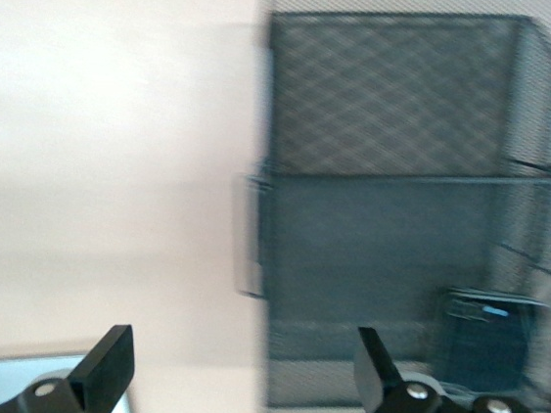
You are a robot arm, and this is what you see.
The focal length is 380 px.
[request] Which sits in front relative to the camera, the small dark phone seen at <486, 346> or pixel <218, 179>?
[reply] small dark phone seen at <486, 346>
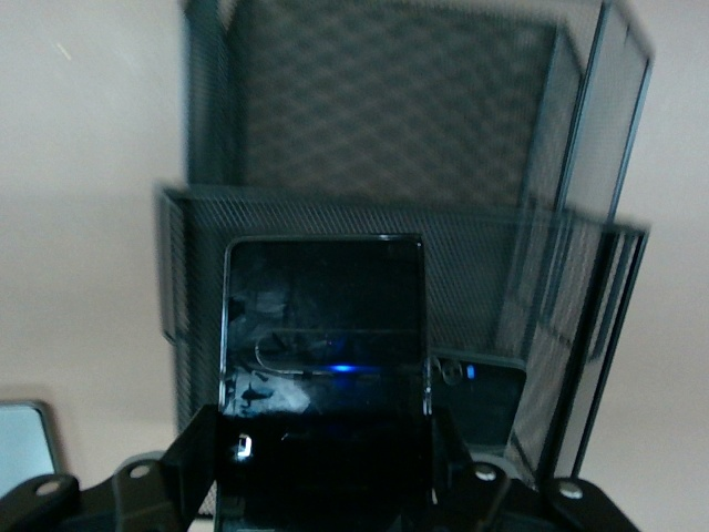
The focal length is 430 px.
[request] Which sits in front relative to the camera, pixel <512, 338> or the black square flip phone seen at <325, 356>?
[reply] black square flip phone seen at <325, 356>
